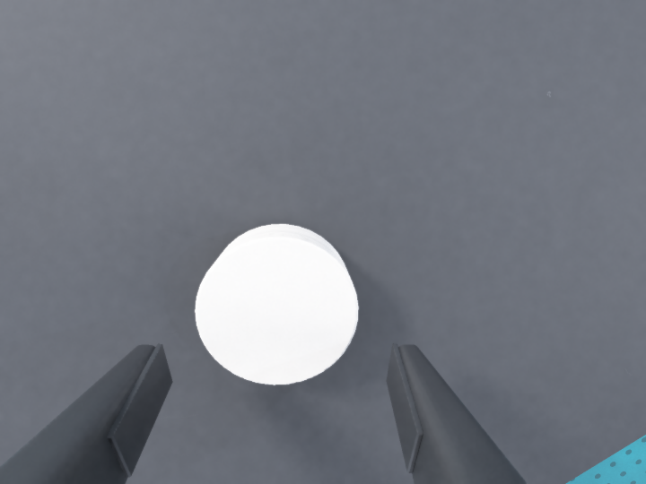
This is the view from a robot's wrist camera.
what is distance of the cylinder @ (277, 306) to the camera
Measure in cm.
11.0 cm
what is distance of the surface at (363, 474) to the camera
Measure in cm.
15.9 cm
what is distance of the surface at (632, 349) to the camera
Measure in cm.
15.2 cm
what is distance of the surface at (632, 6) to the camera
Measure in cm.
11.6 cm
